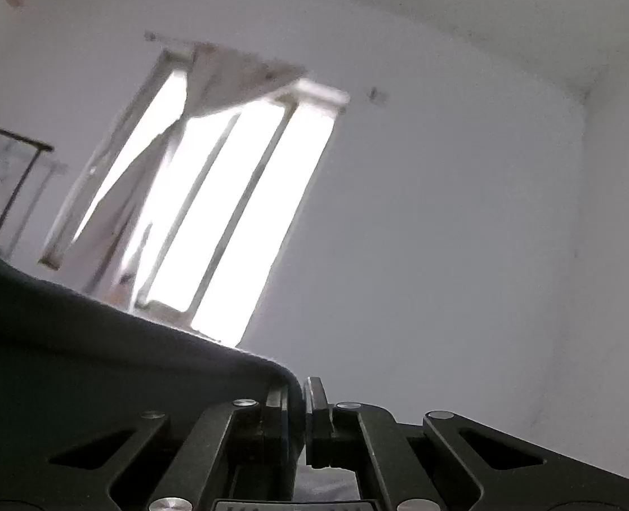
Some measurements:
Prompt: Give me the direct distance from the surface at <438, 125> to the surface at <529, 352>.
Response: approximately 0.93 m

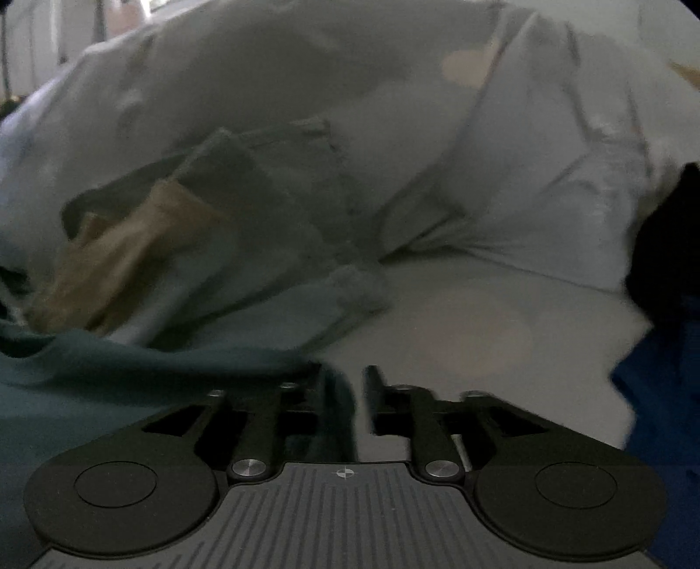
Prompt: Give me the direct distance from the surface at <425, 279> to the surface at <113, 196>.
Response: approximately 0.26 m

